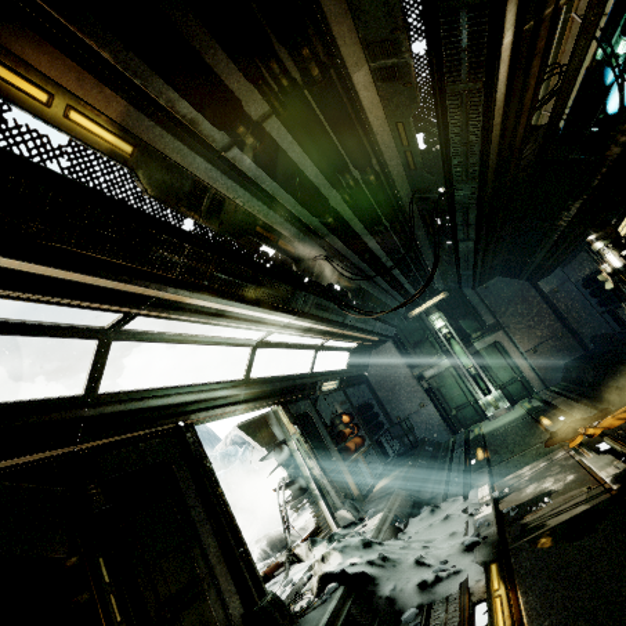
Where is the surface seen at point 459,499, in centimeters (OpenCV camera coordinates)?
(265, 340, 879)

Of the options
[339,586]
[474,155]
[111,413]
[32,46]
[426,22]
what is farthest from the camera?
[339,586]

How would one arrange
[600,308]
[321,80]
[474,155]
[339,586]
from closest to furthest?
[321,80], [474,155], [339,586], [600,308]

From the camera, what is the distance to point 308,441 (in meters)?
9.50

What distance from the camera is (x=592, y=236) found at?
781 centimetres

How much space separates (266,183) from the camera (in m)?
5.21

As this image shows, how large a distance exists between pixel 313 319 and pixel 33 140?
6.31 m

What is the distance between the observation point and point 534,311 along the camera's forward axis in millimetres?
16416

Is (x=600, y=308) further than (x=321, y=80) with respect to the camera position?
Yes

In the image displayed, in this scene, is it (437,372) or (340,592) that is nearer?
(340,592)

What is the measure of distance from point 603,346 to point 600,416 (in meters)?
6.47

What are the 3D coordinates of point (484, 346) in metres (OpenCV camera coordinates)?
(6.13, 1.12, 16.83)

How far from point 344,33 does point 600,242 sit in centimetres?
634

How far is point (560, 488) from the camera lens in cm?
683

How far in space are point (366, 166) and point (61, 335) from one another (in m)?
4.06

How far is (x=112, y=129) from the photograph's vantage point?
9.88 ft

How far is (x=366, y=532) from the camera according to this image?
26.5 feet

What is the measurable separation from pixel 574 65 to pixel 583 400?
29.8 ft

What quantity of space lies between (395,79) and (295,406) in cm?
770

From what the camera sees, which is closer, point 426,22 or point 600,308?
point 426,22

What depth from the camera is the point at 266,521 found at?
19.9 m

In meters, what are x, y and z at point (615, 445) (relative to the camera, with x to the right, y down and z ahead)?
(4.48, 1.94, 7.24)

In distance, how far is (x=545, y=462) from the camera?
837cm
